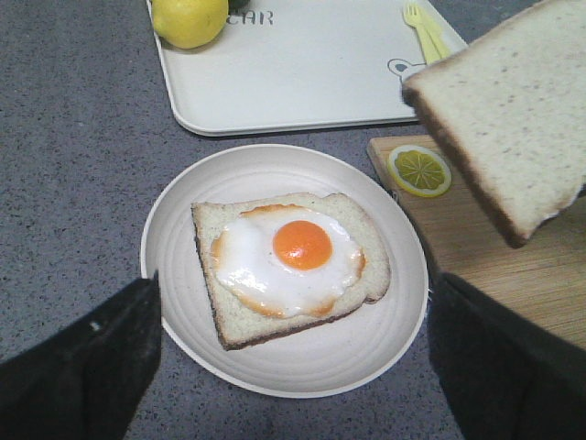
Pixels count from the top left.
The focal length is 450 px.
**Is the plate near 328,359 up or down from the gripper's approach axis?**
down

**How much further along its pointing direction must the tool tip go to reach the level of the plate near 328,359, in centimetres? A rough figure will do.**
approx. 14 centimetres

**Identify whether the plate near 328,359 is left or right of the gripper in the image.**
right

